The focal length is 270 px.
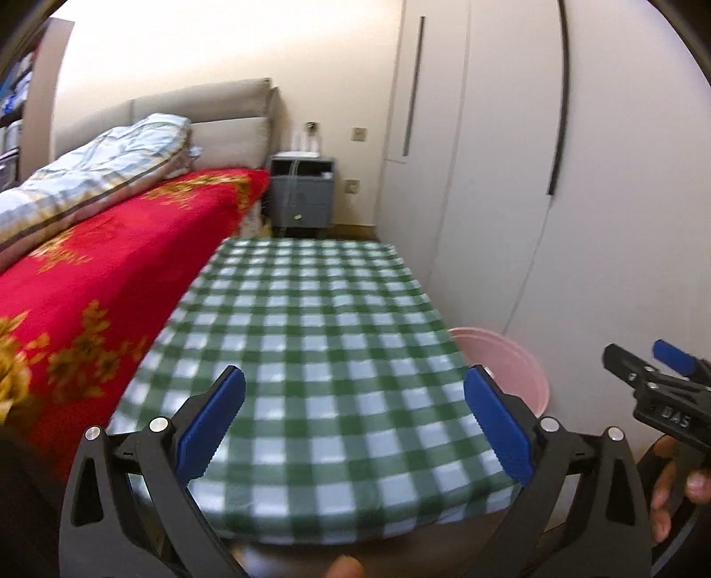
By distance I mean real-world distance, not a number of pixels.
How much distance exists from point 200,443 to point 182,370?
11.86 inches

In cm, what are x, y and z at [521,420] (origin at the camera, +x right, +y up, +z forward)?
(5.3, -4.2, 6.8)

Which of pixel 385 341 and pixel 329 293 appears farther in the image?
pixel 329 293

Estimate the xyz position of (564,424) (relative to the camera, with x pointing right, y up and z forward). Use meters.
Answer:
(0.380, -0.244, 0.340)

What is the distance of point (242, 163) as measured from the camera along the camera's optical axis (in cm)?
116.3

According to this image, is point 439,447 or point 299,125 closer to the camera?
point 439,447

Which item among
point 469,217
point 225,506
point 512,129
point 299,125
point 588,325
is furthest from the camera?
point 299,125

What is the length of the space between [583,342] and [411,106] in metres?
1.191

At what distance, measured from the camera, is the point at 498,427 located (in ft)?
0.251

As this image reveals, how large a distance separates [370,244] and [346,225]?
1061 mm

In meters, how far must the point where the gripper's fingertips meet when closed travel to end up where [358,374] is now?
0.229

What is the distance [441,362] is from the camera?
382mm

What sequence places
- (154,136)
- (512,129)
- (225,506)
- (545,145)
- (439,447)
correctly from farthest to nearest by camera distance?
(154,136) > (512,129) > (545,145) > (439,447) > (225,506)

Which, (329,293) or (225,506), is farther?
(329,293)

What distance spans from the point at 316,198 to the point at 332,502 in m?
1.318

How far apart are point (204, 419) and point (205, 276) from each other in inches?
20.37

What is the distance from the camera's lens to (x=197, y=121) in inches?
41.79

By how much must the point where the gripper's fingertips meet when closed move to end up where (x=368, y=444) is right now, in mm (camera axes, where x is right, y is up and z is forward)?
(14, -128, 125)

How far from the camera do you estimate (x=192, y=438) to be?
62 millimetres

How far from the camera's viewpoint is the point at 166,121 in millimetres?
895

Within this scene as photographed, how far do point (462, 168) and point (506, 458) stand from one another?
82.6 centimetres

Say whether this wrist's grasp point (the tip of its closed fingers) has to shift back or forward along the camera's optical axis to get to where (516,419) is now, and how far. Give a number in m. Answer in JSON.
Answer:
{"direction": "back", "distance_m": 0.061}

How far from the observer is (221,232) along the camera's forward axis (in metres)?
0.677

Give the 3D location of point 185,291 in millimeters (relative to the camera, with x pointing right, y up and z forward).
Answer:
(-324, -1, 449)

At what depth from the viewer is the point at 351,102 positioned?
4.541ft

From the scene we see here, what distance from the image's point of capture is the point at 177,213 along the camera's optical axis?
510mm

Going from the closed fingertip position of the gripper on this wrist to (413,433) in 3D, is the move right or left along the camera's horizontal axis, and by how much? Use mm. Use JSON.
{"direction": "right", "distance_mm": 66}
